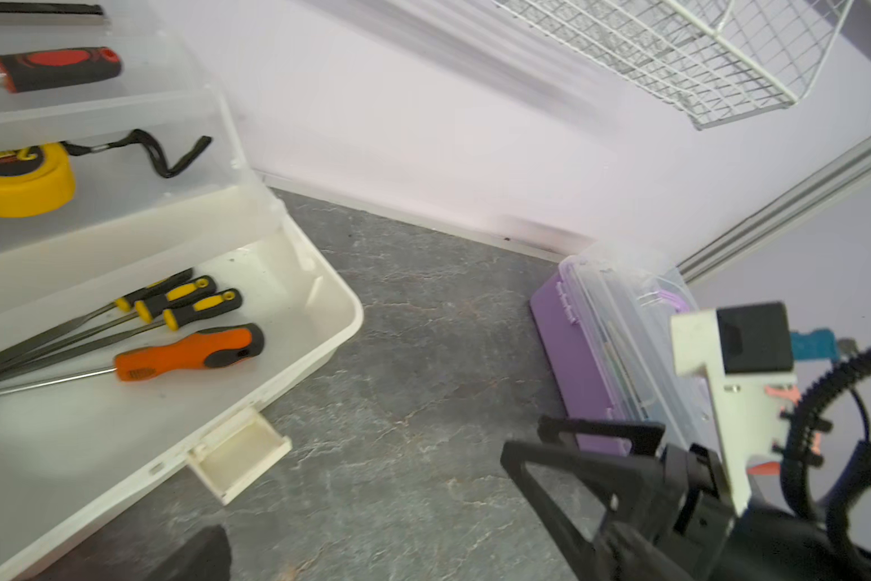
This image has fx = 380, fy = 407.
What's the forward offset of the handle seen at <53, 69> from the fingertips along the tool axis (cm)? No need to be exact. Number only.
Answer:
22
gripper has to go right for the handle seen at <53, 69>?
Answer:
No.
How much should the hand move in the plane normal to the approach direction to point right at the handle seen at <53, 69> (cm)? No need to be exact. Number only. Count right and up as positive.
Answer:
(-22, 12)
